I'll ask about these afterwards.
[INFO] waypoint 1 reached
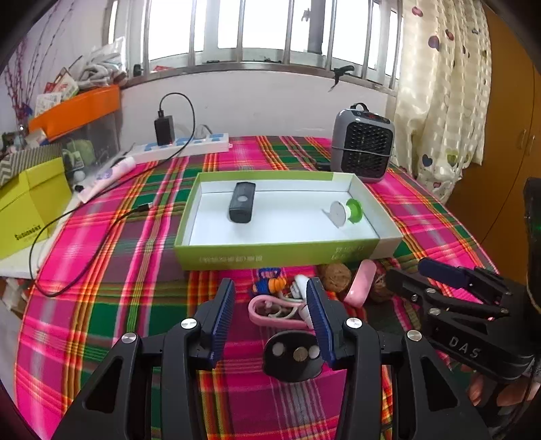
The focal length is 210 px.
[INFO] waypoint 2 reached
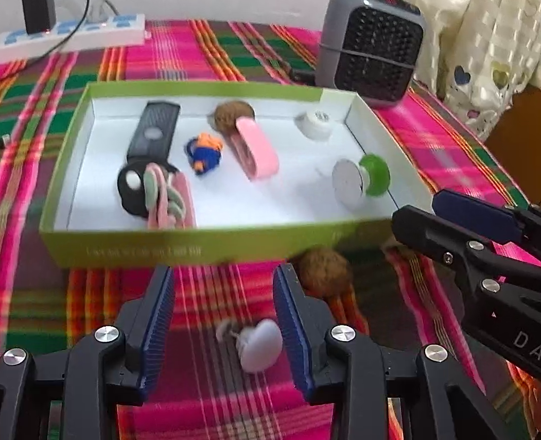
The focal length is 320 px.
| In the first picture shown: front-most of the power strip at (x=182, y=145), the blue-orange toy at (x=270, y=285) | The blue-orange toy. |
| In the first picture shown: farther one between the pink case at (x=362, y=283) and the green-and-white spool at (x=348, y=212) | The green-and-white spool. |
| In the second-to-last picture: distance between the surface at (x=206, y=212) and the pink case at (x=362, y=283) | 0.201 m. |
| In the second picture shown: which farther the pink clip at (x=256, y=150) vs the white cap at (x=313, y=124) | The white cap. |
